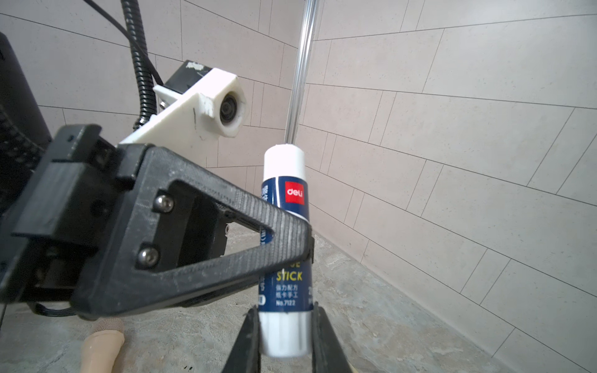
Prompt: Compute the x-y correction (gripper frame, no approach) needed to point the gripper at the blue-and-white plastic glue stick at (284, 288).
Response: 0 millimeters to the left; 18 millimeters up.

